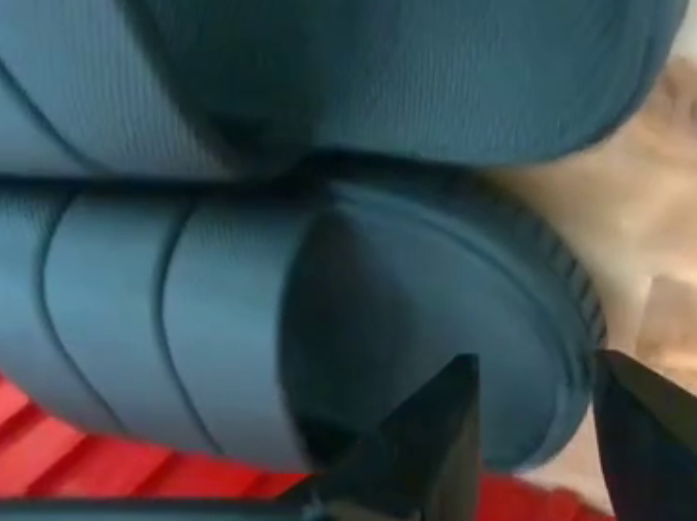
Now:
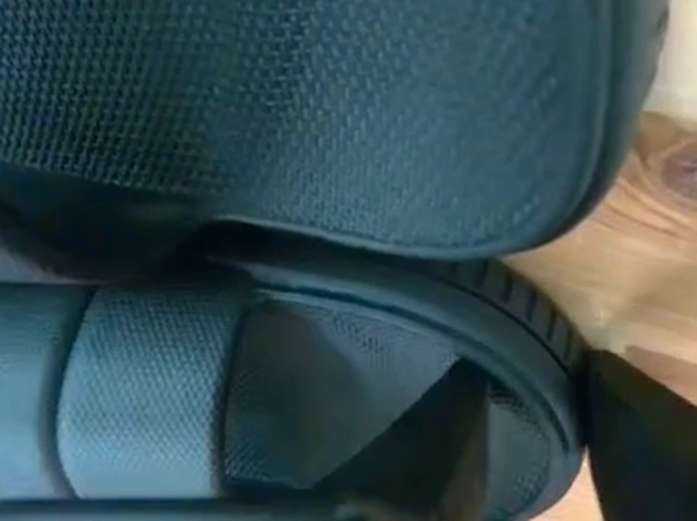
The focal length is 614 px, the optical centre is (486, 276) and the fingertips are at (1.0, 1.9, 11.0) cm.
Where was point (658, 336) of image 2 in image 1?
[675, 256]
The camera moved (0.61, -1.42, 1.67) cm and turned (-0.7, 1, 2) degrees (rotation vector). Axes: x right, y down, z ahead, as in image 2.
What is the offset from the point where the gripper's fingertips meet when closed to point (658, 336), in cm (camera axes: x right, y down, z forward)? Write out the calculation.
Match in image 1: (675, 256)
Lens distortion: small
With the camera's turn undone = (675, 256) rotated by (0.7, -1, -2) degrees = (662, 242)
Shift in y = 242 − 336 = -94 px
Pixels from centre = 242 − 276 = -34 px
Depth = (focal length × move down − pixels from centre × move ahead) / shift = (614 × (-1.42) − (-34) × 1.67) / (-94) = (-871.88 − (-56.78)) / (-94) = -815.1 / (-94) = 8.7 cm
Right of the camera = (x − centre x) × depth / focal length = (658 − 486) × 8.7 / 614 = 2.4 cm
Down from the camera = (y − centre y) × depth / focal length = (336 − 276) × 8.7 / 614 = 0.9 cm
Offset = (right, down, depth) − fingertips = (2.4, 0.9, 8.7) − (1.0, 1.9, 11.0) = (1.4, -1.0, -2.3) cm
Would the fingertips close on that exact spot? maybe
